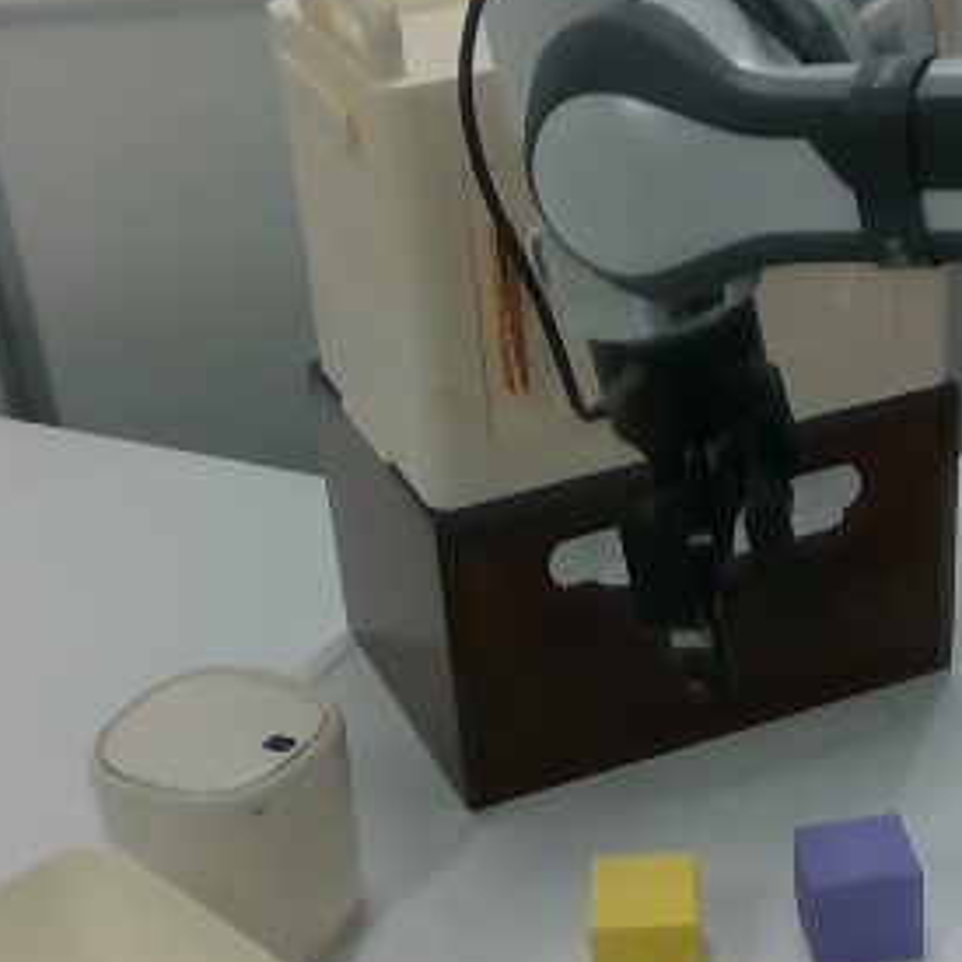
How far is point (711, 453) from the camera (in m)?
0.942
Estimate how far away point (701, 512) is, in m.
0.940
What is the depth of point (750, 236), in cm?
73.1
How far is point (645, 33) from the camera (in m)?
0.722
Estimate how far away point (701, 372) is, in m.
0.903
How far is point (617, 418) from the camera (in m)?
0.934
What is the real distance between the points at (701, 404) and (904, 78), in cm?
24.4
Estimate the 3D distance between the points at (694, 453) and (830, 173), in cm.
23.9
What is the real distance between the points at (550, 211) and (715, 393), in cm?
16.9
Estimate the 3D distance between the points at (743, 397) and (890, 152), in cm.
23.6
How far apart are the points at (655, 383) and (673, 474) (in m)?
0.044
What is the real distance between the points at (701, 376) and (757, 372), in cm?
3.1
